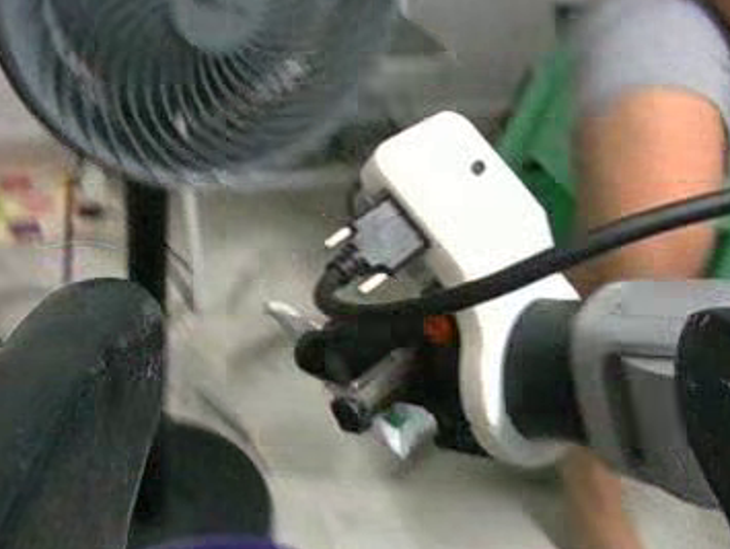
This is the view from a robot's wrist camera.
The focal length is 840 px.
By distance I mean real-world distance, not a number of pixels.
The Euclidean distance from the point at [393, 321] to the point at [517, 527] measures 0.878 metres.
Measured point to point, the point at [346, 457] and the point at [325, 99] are 0.613 metres apart.
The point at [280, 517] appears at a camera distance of 0.977 metres.
